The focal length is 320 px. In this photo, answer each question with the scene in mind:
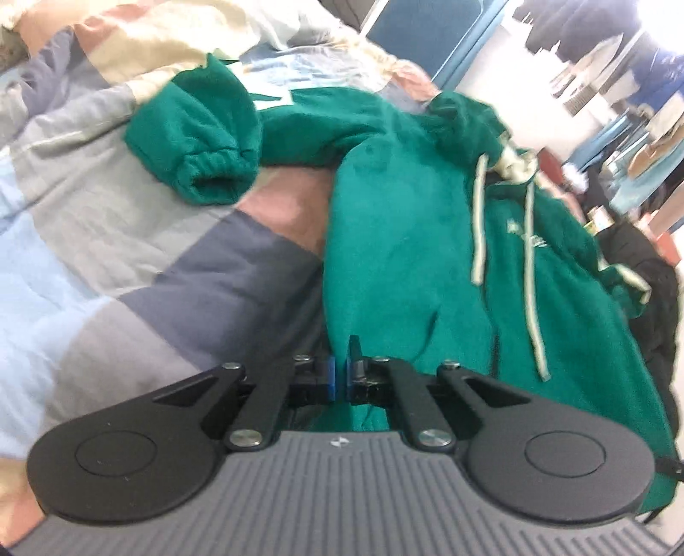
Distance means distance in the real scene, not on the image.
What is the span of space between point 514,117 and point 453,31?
1354 mm

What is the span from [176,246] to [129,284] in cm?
5.8

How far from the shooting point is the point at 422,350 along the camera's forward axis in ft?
0.97

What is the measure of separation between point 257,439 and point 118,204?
0.30 meters

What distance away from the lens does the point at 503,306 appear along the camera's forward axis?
39.3cm

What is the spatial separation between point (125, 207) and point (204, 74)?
193mm

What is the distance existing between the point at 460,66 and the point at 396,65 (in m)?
1.68

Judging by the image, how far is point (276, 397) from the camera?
78mm

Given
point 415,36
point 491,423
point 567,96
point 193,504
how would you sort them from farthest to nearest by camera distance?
point 567,96 → point 415,36 → point 491,423 → point 193,504

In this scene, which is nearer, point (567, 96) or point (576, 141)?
point (567, 96)

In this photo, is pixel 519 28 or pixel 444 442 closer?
pixel 444 442

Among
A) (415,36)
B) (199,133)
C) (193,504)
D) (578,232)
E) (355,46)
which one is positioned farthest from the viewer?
(415,36)

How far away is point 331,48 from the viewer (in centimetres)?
66.1

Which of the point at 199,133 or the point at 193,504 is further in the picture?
the point at 199,133

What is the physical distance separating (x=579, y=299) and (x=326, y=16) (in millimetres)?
838

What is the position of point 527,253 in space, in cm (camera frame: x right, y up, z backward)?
(28.7, 2.7, -44.6)

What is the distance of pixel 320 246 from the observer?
343 mm

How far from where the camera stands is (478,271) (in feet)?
1.31

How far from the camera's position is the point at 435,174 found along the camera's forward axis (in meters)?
0.50

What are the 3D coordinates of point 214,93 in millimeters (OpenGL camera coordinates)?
(-152, 211, -322)

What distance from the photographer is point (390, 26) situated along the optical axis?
1.18 meters

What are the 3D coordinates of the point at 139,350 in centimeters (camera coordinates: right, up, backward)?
(-13.5, -5.3, -18.0)

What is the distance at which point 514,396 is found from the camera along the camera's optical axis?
76mm
